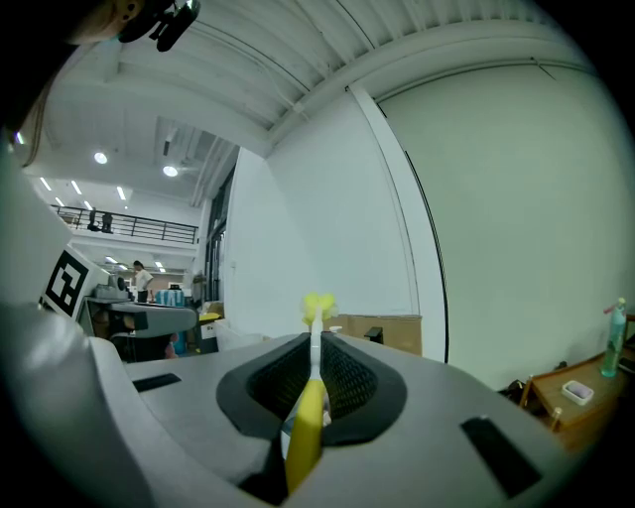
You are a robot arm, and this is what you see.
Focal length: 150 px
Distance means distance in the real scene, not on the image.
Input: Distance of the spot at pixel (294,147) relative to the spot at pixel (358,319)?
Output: Approximately 58.7 in.
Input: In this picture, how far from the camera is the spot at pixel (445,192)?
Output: Approximately 23.9 in.
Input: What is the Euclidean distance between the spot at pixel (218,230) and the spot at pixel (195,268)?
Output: Approximately 84.5 in.
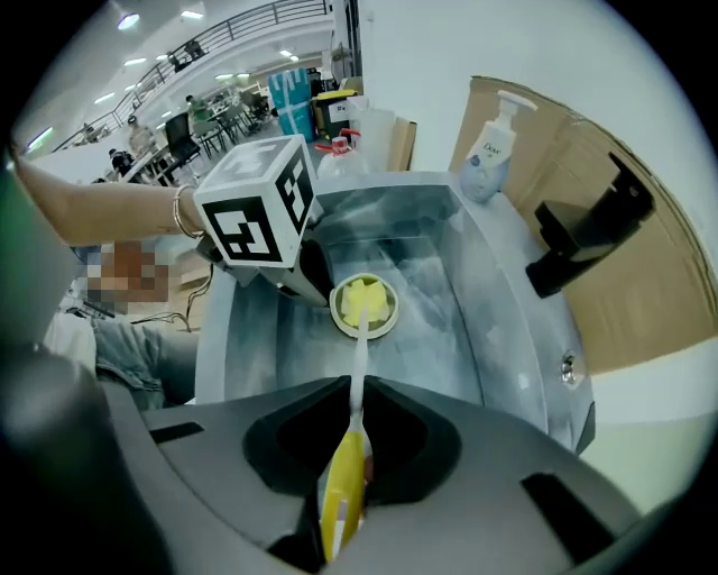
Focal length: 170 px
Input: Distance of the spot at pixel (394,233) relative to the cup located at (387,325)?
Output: Approximately 8.8 in.
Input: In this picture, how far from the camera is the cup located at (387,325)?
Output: Approximately 8.6 in.
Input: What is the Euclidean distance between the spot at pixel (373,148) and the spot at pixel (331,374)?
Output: Approximately 42.5 in.
